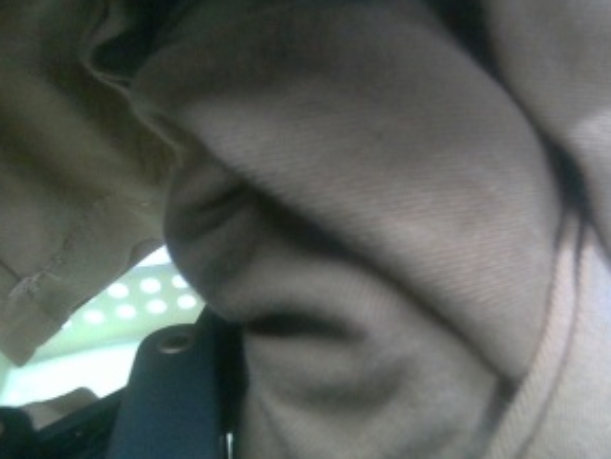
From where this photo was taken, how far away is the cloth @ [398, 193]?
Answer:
about 56 millimeters
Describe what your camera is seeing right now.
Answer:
Folded and creased brownish-grey fabric with a visible weave fills most of the view, with a seam along the right side and more brown fabric at the upper left. At the lower left there is a dark gripper part, and behind it a bright, pale green surface with rows of round white spots.
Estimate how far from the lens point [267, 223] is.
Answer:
about 65 millimeters
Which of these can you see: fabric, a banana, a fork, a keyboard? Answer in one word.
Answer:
Fabric
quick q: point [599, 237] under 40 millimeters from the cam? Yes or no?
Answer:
no
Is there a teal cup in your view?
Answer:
No, there is no teal cup in view.
